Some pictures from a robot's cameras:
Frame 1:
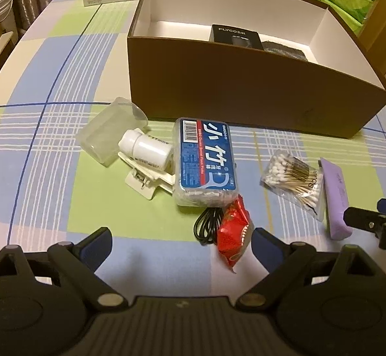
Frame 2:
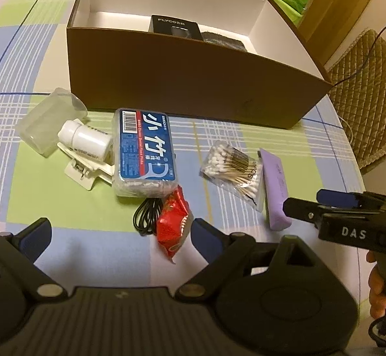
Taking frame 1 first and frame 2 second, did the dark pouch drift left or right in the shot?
left
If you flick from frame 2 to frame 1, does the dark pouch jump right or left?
right
